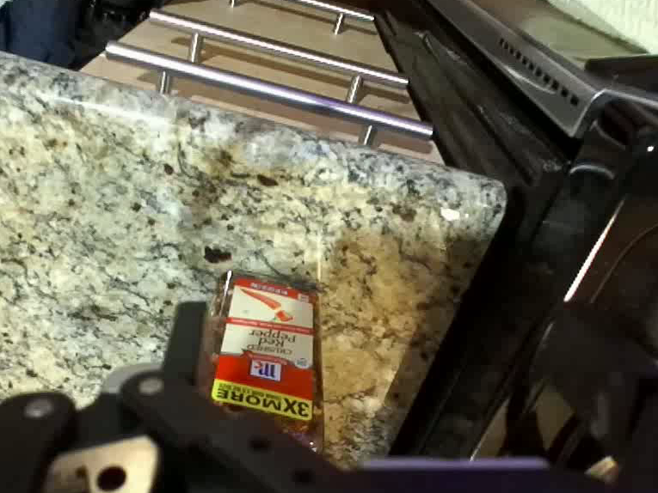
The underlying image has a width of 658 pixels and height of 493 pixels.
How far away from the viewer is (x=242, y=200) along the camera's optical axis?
12.45 inches

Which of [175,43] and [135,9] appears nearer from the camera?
[175,43]

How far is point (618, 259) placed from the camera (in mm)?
271

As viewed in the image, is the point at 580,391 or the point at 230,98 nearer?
the point at 580,391

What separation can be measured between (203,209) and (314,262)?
6.5 cm

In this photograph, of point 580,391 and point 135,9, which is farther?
point 135,9

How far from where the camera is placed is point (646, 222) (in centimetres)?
26.5

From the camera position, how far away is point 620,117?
27.4 centimetres

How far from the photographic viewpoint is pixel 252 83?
358 mm

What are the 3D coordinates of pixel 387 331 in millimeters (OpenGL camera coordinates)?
(32, -48, -358)

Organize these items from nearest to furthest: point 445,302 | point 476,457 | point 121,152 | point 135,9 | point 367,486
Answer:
point 367,486 < point 121,152 < point 476,457 < point 445,302 < point 135,9

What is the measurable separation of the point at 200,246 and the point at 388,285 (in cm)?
10.2

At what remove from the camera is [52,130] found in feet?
0.967

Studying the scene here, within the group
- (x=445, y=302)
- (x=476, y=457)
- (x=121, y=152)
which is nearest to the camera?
(x=121, y=152)

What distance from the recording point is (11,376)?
368 mm

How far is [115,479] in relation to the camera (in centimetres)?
11.0

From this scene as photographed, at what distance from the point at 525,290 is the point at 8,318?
280mm

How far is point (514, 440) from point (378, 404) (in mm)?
87

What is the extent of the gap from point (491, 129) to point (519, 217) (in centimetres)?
7.0

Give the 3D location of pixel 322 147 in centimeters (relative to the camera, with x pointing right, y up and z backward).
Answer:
(-0.4, 4.8, -30.9)

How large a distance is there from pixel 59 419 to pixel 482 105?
1.120 feet

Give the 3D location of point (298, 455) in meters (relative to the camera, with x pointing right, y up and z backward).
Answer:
(-0.004, -0.030, -0.089)

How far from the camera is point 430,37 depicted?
55.0 centimetres
